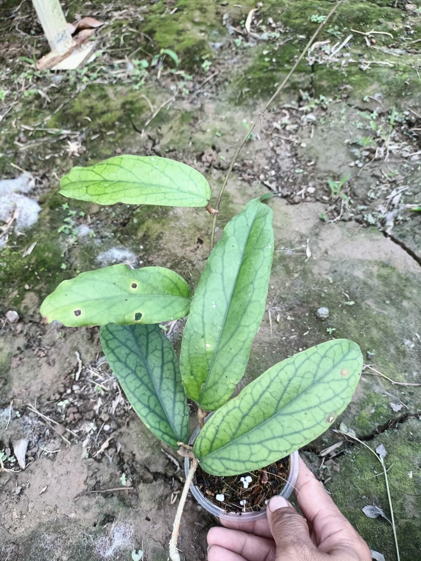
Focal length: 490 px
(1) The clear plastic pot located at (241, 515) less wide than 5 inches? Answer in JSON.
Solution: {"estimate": true}
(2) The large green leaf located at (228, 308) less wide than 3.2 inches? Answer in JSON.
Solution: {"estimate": true}
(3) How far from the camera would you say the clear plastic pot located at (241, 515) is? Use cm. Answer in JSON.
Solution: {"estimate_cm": 34.8}
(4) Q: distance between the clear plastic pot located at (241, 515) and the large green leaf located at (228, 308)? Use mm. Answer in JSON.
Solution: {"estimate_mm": 152}
